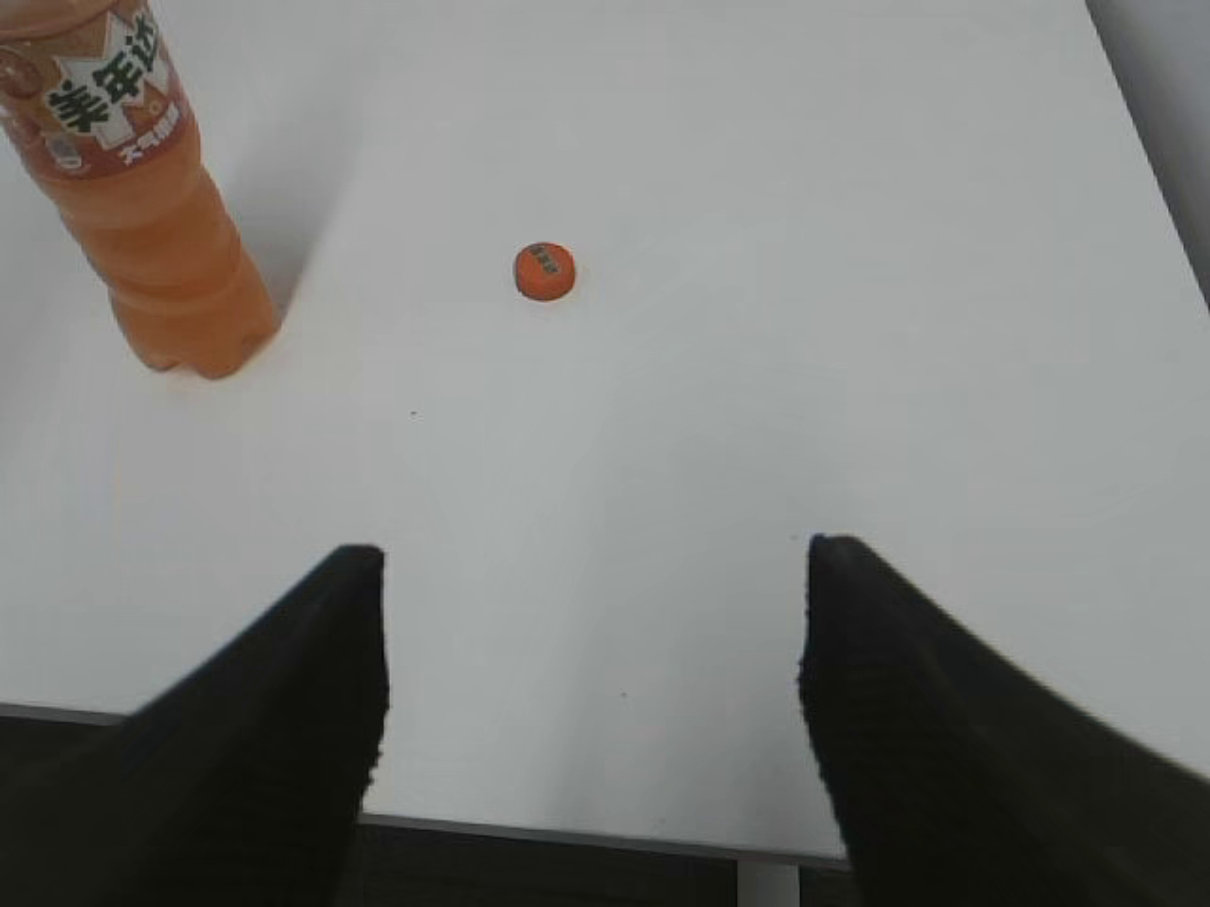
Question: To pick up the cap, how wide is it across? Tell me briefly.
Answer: Around 3.0 centimeters, I'd say.

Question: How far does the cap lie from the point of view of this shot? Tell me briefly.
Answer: Around 44.4 centimeters.

